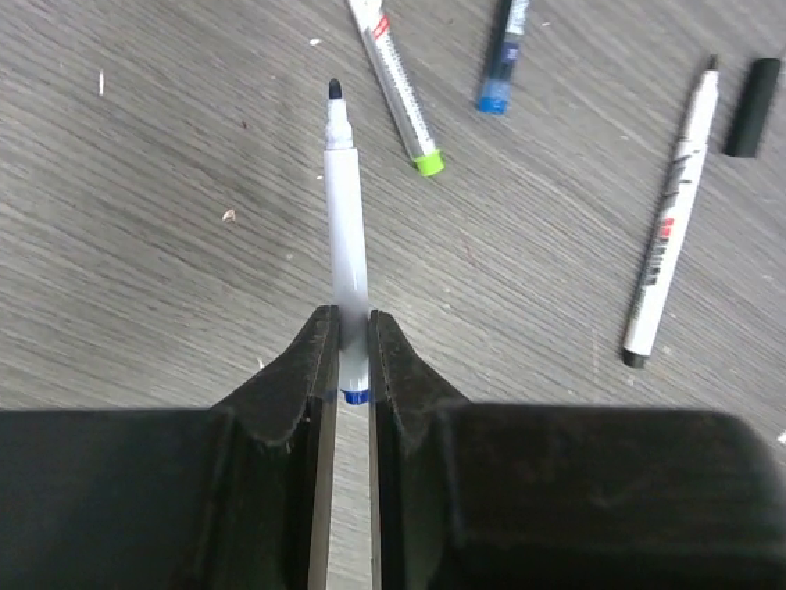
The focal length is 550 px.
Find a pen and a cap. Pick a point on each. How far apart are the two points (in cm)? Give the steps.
Pen: at (685, 174), depth ~ 22.4 cm
Cap: at (750, 114), depth ~ 22.7 cm
Offset across the image ~ 3.9 cm
Depth offset = 22.7 - 22.4 = 0.3 cm
Total distance = sqrt(offset across the image**2 + depth offset**2) = sqrt(3.9**2 + 0.3**2) = 3.9 cm
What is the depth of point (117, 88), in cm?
17.0
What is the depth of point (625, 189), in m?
0.227
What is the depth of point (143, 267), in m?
0.184
